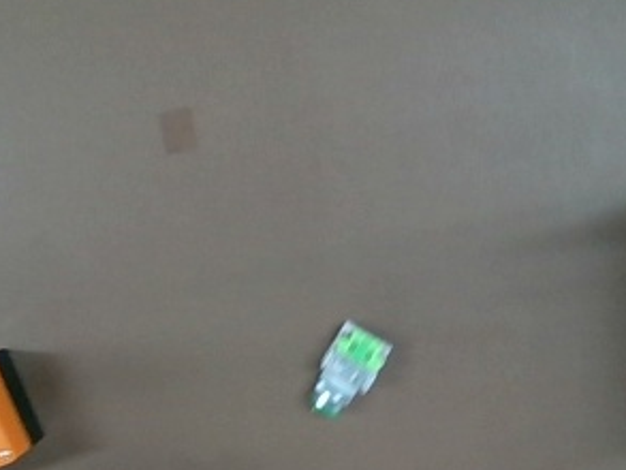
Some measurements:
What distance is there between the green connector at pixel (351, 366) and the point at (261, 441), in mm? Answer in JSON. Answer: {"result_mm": 94}
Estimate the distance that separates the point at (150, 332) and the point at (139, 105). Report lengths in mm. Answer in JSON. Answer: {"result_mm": 163}
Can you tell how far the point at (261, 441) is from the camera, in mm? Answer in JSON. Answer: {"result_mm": 606}
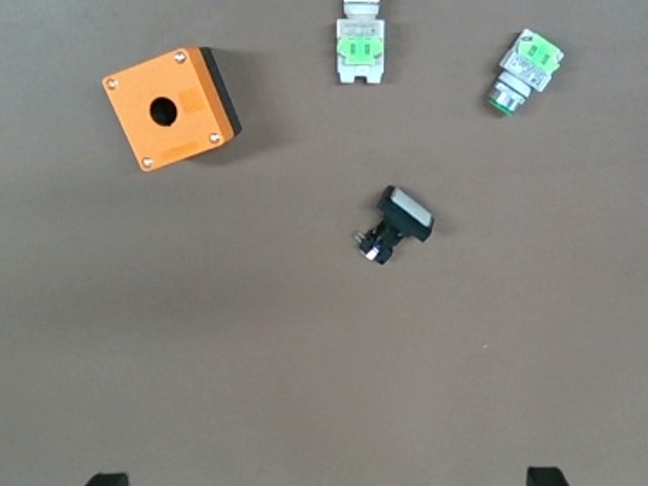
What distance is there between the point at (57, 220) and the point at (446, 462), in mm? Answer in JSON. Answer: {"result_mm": 436}
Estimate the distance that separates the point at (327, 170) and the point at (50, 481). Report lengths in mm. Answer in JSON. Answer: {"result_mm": 443}
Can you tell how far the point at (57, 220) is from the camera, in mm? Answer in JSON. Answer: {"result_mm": 624}
